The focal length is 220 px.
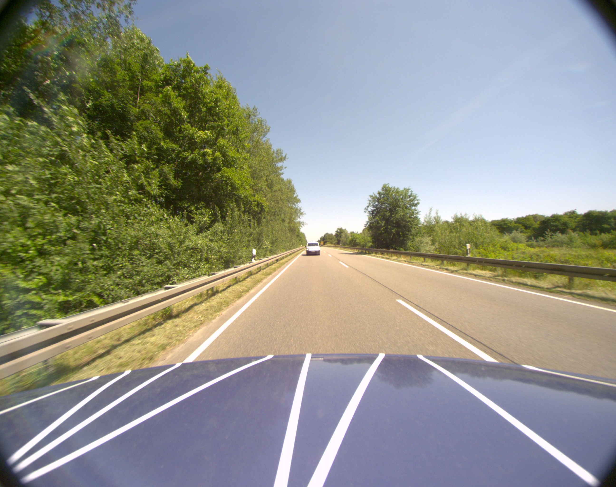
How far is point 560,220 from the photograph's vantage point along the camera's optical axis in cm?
7747

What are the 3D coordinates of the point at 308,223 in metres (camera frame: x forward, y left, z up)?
(56.21, 0.28, 5.77)

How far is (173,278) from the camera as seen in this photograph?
25.8ft

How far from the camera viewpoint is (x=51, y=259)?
3.94 metres

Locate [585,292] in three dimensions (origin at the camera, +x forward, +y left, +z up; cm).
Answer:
(589, -753, -127)

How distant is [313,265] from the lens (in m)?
15.7

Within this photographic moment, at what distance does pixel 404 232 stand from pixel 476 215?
1305 cm

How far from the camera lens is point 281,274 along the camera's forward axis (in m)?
12.0

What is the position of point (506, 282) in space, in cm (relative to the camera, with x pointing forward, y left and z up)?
(772, -703, -129)

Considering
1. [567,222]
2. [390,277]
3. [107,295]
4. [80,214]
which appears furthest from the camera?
[567,222]

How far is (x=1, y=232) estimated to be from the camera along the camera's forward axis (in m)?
3.33

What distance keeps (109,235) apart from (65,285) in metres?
1.46

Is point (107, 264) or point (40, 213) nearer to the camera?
point (40, 213)

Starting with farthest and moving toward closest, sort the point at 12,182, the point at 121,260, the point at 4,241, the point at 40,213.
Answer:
the point at 121,260 → the point at 40,213 → the point at 12,182 → the point at 4,241

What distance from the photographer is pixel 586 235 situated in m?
57.0

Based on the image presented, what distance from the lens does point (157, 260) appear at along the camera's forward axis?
6794 millimetres

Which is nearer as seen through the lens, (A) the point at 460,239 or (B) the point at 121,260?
(B) the point at 121,260

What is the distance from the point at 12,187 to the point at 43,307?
7.27 feet

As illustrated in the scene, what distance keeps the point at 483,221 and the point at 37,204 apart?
1731 inches

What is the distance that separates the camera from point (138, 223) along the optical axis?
7890 mm

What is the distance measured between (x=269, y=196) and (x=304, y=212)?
99.9 feet

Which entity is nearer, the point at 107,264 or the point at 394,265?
the point at 107,264

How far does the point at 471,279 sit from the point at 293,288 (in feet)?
23.8
